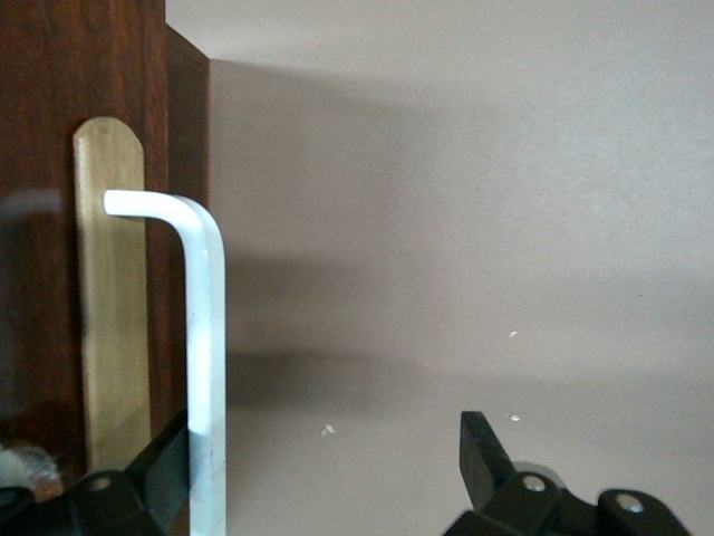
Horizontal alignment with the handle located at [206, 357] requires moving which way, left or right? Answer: left
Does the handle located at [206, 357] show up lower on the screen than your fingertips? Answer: no
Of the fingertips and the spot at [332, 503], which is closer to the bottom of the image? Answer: the spot at [332, 503]
